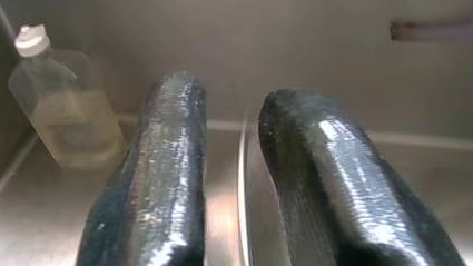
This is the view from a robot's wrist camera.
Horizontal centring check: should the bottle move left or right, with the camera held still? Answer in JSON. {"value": "right"}
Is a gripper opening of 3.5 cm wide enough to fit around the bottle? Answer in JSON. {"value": false}
